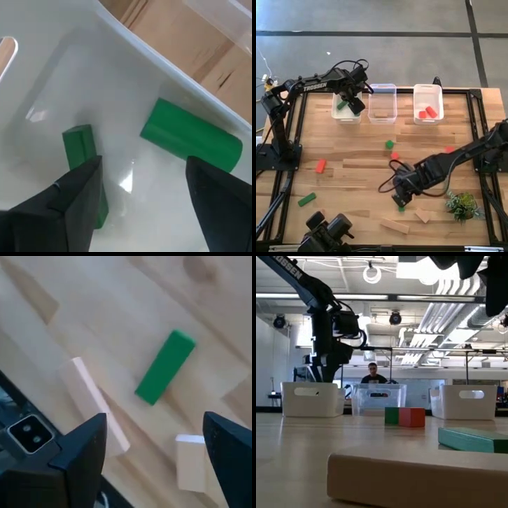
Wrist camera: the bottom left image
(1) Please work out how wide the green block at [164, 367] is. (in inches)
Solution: About 1.0 in.
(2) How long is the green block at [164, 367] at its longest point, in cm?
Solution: About 7.6 cm.
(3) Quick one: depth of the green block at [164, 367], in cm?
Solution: About 21.6 cm.
